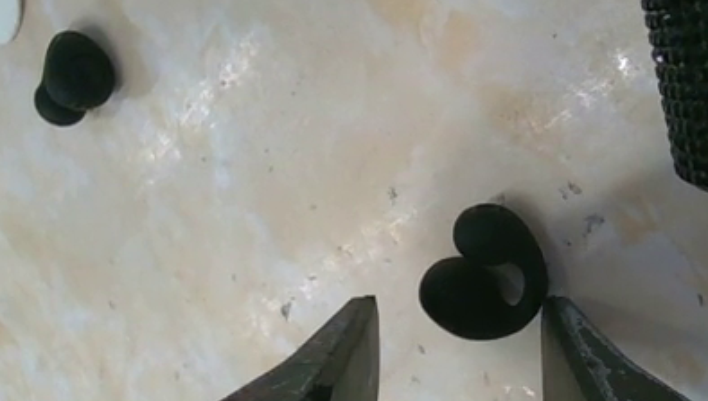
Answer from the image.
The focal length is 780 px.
<question>Is point (185, 241) nearer to the camera than point (703, 80), or the other way round?</question>
<answer>point (703, 80)</answer>
<question>Please compute the straight-line distance between point (144, 24) and point (369, 353). No need to be exact. Spell it out.</question>
<answer>eleven centimetres</answer>
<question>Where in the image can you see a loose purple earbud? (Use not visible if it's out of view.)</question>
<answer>not visible</answer>
<question>Where in the image can you see a black earbud? (Use not visible if it's out of view.)</question>
<answer>(482, 276)</answer>
